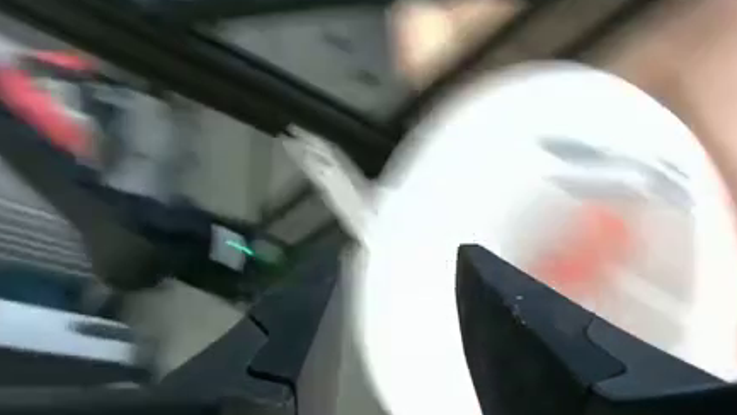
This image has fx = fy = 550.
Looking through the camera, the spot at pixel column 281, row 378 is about 6.1 cm away.
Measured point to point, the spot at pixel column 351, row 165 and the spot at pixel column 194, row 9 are 14.9 cm apart.
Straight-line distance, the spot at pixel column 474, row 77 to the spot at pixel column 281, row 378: 36.9 cm.
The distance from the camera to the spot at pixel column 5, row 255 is 338.5 cm.
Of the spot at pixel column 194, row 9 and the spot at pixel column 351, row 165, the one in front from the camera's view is the spot at pixel column 194, row 9.
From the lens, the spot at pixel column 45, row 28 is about 27.9 cm away.
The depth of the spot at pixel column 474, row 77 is 40.2 cm.
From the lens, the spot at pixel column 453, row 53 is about 42.5 cm away.
